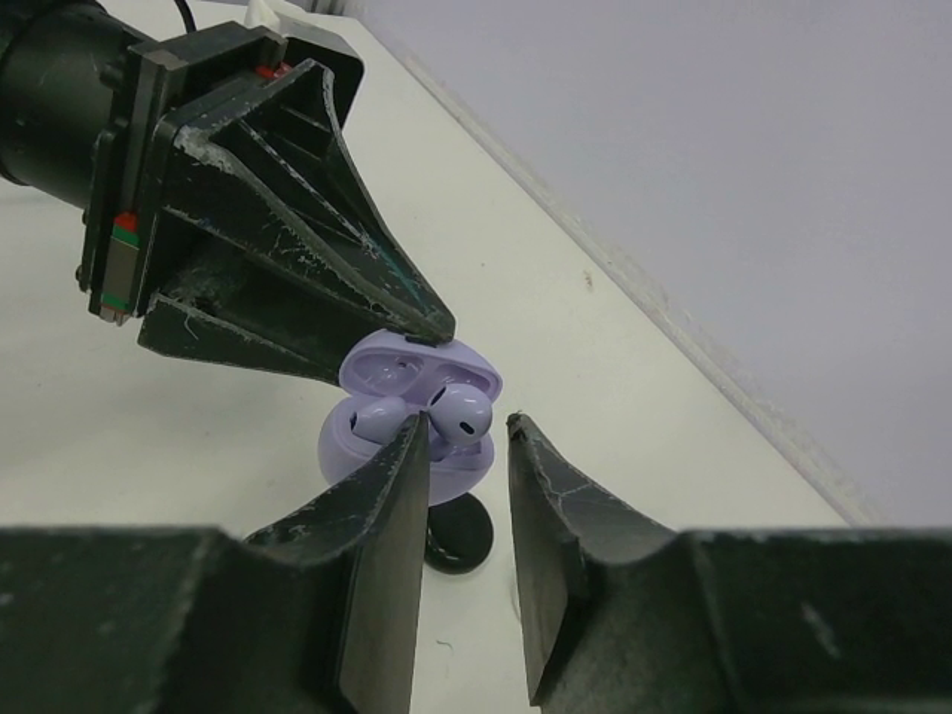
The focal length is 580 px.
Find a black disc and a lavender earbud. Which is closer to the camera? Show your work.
Black disc: pixel (457, 524), depth ≈ 32.1 cm
Lavender earbud: pixel (375, 423), depth ≈ 14.9 cm
Depths: 14.9 < 32.1
Closer: lavender earbud
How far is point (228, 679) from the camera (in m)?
0.035
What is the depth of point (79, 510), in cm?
25.8
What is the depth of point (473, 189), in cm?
58.2
